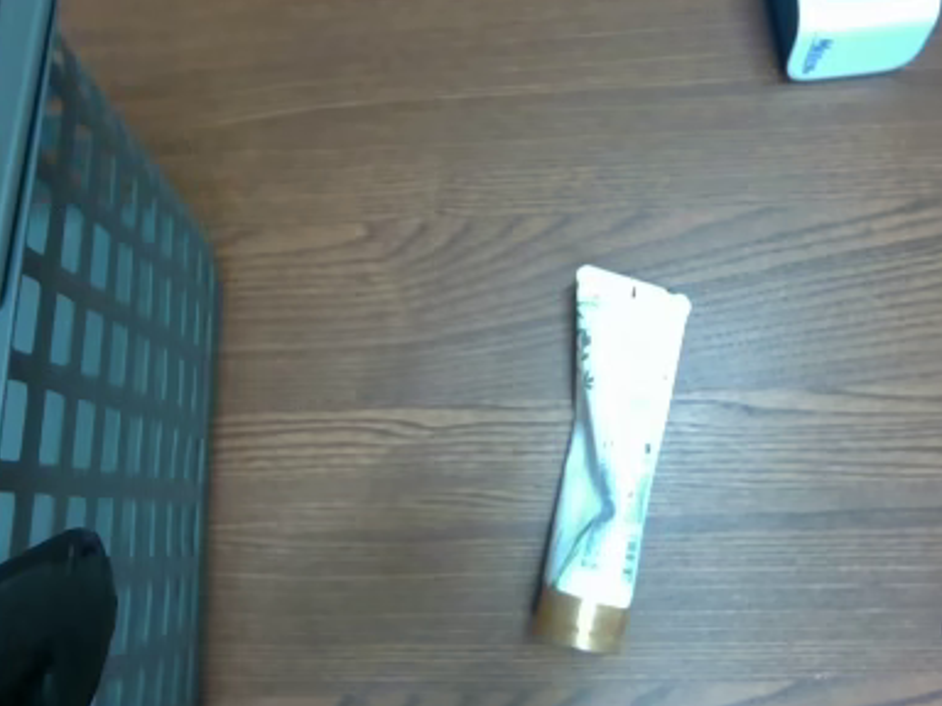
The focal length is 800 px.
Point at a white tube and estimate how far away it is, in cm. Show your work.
Pixel: (629, 312)
Edge pixels: (589, 648), (634, 280)
Size in pixels = √((634 - 589)² + (648 - 280)²) = 371 px
Real size ≈ 20.6 cm
Depth = focal length × real size / size in pixels = 800 × 20.6 / 371 = 44.4 cm
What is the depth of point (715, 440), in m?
0.480
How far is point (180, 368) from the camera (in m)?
0.427
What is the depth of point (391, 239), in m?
0.524
